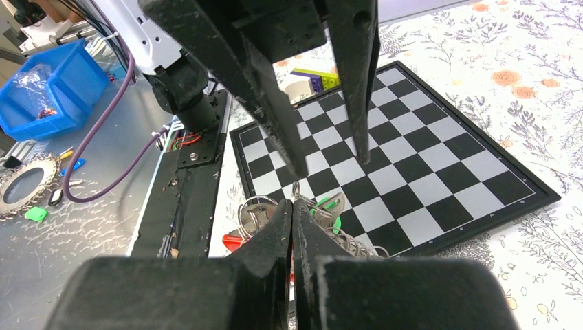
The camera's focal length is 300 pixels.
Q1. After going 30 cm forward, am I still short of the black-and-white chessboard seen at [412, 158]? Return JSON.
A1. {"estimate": false}

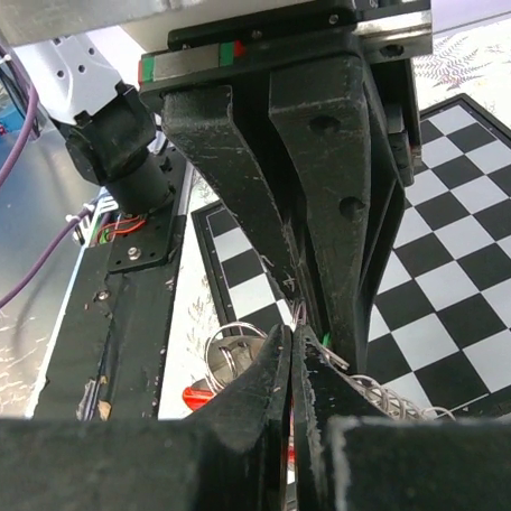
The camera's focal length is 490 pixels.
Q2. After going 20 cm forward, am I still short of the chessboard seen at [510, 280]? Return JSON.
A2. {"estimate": false}

